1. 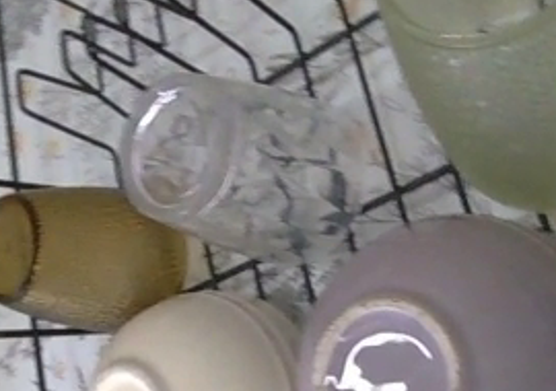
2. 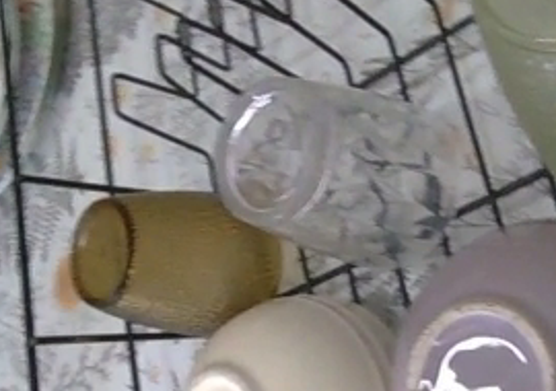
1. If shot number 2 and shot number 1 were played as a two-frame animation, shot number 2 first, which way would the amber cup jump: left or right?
left
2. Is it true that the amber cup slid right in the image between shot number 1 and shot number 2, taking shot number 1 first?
yes
